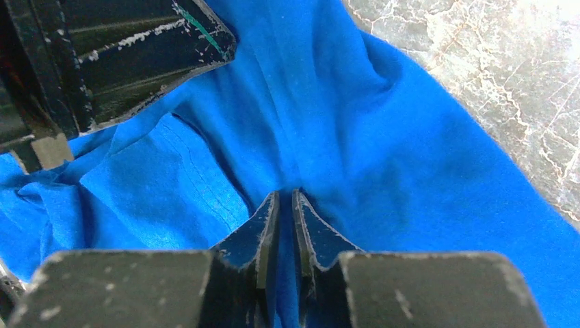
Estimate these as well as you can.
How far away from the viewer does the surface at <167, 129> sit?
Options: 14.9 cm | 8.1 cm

14.9 cm

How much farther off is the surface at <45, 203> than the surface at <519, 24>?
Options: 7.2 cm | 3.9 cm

3.9 cm

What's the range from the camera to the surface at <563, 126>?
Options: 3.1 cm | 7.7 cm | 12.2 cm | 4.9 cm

12.2 cm

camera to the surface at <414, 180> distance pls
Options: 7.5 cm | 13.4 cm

13.4 cm

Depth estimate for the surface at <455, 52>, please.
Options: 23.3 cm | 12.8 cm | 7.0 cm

12.8 cm

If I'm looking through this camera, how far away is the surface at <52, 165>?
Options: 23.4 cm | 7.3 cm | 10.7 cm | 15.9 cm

7.3 cm

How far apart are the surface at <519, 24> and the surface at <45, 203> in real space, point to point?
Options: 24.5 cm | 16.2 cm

24.5 cm

